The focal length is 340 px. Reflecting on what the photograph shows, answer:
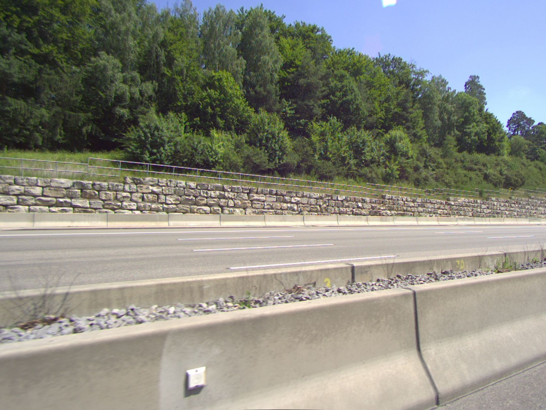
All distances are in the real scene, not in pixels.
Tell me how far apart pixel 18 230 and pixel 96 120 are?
2498cm

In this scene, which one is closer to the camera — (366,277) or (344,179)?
(366,277)

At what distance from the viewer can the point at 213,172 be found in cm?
3167

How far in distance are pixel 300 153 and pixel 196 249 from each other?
2879cm

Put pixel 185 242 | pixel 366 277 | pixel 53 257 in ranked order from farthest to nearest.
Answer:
pixel 185 242 > pixel 53 257 > pixel 366 277

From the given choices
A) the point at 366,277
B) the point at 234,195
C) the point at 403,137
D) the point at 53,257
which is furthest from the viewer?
the point at 403,137

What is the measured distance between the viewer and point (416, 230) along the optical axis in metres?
22.2

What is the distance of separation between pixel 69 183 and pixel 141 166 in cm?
646

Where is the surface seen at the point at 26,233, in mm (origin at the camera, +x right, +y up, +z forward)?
(-10582, -1188, 14824)

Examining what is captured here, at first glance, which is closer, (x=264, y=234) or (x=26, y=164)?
(x=264, y=234)

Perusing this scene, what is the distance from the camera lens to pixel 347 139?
145 ft

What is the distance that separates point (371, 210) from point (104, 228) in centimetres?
2667

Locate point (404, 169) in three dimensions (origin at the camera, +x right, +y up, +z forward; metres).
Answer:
(18.66, 4.80, 46.91)

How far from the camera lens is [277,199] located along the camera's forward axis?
3060 cm

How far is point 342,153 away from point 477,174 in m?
30.2

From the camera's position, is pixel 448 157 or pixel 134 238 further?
pixel 448 157

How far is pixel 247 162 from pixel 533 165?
7722 centimetres

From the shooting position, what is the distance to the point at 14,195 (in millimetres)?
21364

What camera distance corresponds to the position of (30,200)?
21658mm

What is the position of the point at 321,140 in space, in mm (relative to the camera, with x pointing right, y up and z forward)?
(6229, 7940, 42733)

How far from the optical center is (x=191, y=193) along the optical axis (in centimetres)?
2683

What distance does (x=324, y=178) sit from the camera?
3904cm

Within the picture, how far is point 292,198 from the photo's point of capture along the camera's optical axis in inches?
1228
